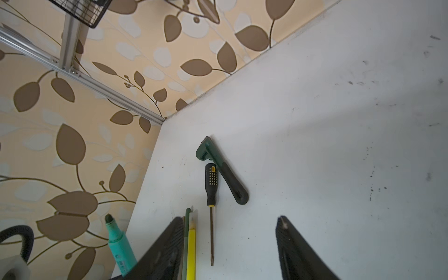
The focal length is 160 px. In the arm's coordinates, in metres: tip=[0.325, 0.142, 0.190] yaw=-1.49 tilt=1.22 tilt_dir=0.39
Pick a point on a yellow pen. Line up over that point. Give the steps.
Yellow pen: pixel (191, 252)
Going straight down, the gripper lands at: (318, 243)
Error right in the image ≈ -0.252 m
Error up in the image ≈ -0.002 m
Image right, in the arm's axes = (cos(yaw), sin(yaw)) = (cos(-1.49), sin(-1.49)) = (0.081, -0.997)
Image up, in the arm's axes = (-sin(yaw), cos(yaw)) = (0.997, 0.081)
Move = error right × image right + error up × image up = -0.252 × (0.081, -0.997) + (-0.002) × (0.997, 0.081) = (-0.022, 0.251) m
Target = tip + move = (0.325, 0.142) + (-0.022, 0.251) = (0.303, 0.393) m
Distance to move = √((-0.022)² + 0.251²) = 0.252 m
Already lined up (within 0.02 m)? 0.252 ≥ 0.02, so no
